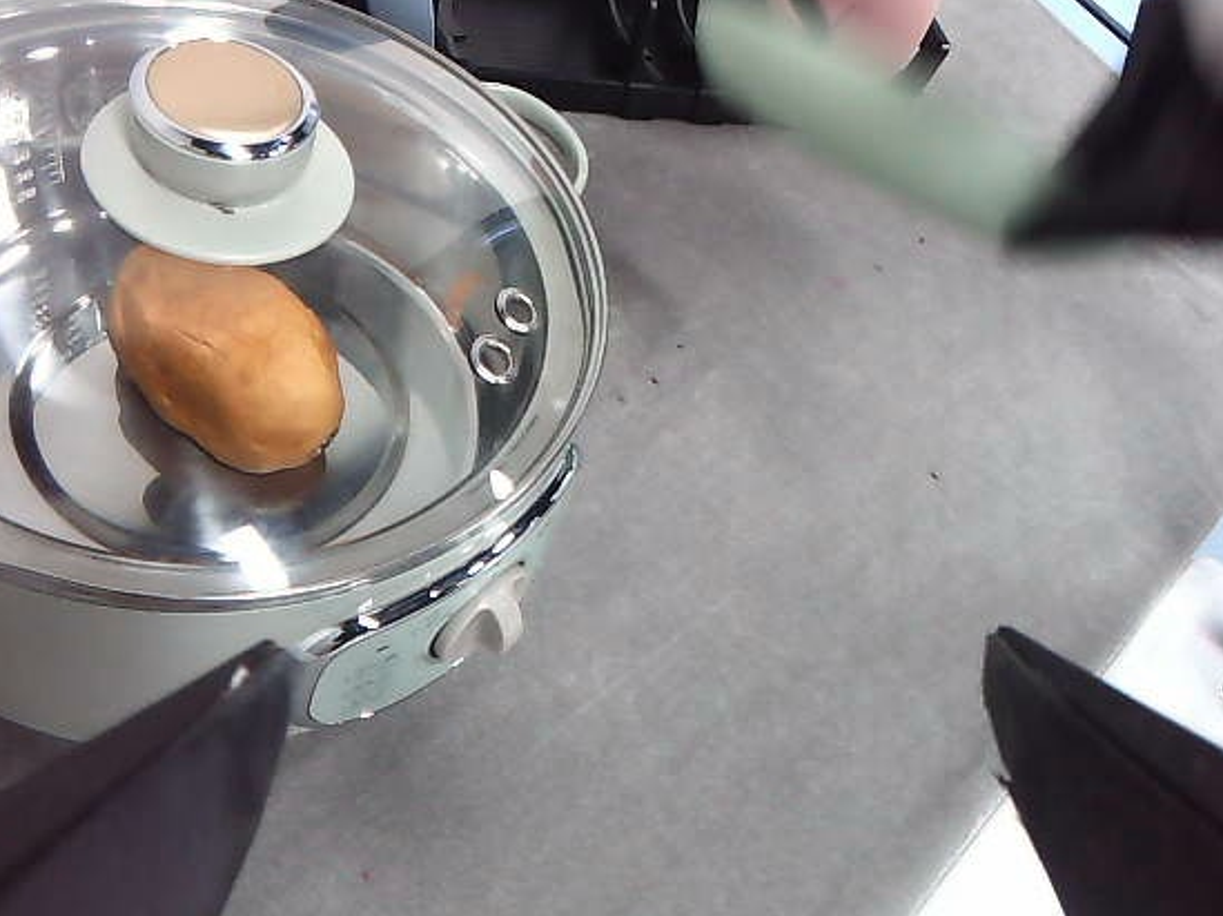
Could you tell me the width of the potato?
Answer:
About 6.2 cm.
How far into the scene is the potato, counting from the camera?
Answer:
About 33.2 cm.
